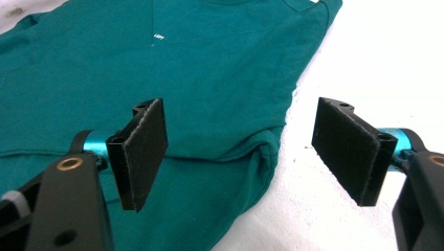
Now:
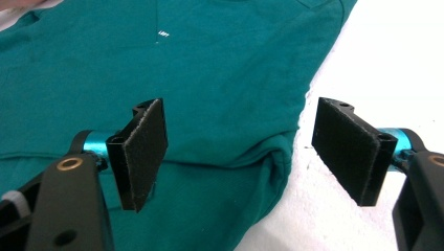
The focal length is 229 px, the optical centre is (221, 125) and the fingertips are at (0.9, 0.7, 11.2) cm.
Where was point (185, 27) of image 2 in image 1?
[180, 30]
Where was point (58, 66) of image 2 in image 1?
[56, 67]
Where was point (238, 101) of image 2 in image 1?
[229, 100]
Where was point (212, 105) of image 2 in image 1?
[204, 103]
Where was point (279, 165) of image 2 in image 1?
[266, 158]
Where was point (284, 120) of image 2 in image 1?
[271, 117]
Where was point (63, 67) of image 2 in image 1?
[61, 68]
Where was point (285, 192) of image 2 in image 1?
[272, 184]
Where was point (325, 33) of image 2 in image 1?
[311, 35]
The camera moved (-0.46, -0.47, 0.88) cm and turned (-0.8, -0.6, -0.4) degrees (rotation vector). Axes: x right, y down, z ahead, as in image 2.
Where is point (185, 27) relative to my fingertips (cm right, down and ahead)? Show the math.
Match in image 1: (180, 30)
Lens distortion: small
Without the rotation = (180, 30) rotated by (0.8, 0.6, 0.4) degrees = (183, 26)
Disparity in x = 183 - 185 = -2 px, too small to triangulate
Depth: about 23.5 cm
Right of the camera = (x - centre x) * depth / focal length = (185 - 221) * 23.5 / 229 = -3.7 cm
Down from the camera = (y - centre y) * depth / focal length = (27 - 125) * 23.5 / 229 = -10.1 cm
From the fingertips = (right, down, depth) - fingertips = (-3.7, -10.1, 23.5) - (0.9, 0.7, 11.2) = (-4.6, -10.8, 12.3) cm
Between the fingers? no
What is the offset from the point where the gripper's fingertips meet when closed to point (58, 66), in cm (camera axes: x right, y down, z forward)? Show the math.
Match in image 1: (56, 67)
Lens distortion: small
Without the rotation = (56, 67) rotated by (0.8, 0.6, 0.4) degrees = (59, 63)
Disparity in y = 63 - 66 = -3 px, too small to triangulate
Depth: about 23.0 cm
Right of the camera: about -16.7 cm
Down from the camera: about -6.0 cm
From the fingertips = (right, down, depth) - fingertips = (-16.7, -6.0, 23.0) - (0.9, 0.7, 11.2) = (-17.6, -6.7, 11.8) cm
Between the fingers? no
